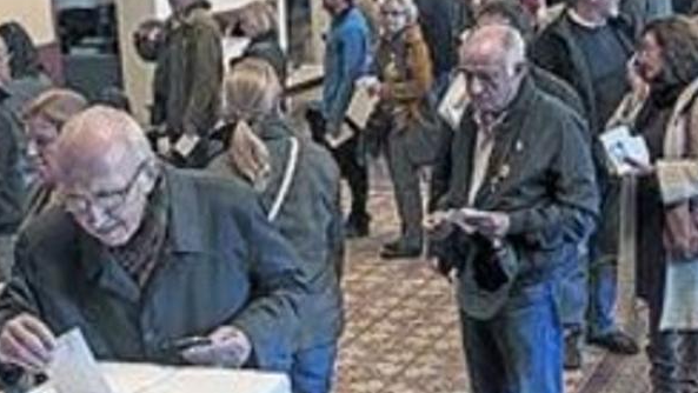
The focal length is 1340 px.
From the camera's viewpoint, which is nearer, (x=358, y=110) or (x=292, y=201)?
(x=292, y=201)

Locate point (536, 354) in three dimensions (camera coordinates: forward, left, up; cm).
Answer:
(344, -48, -41)

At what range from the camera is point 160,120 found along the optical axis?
6779 mm

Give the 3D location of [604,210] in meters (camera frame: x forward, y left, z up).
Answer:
(5.06, -0.96, -0.05)

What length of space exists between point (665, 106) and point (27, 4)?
5.10 m

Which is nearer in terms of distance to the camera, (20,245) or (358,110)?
(20,245)

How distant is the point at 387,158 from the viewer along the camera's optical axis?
6.74m

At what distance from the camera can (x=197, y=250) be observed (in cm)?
232

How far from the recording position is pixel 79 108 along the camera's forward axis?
3.26m

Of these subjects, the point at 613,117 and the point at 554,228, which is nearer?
the point at 554,228

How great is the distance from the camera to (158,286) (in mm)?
2296

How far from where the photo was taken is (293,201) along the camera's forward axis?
3405mm

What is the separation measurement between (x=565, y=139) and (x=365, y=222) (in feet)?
13.2

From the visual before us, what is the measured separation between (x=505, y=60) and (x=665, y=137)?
0.98 meters

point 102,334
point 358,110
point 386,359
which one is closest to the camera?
point 102,334

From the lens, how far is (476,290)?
345cm

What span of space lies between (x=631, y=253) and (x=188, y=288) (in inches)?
102

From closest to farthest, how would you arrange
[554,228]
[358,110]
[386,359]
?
1. [554,228]
2. [386,359]
3. [358,110]

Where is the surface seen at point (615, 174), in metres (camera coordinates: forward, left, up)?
(4.22, -0.83, 0.07)

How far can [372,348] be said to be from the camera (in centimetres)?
540

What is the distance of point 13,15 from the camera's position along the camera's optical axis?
8094mm

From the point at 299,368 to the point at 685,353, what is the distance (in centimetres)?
151

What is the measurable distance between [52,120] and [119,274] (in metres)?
1.08
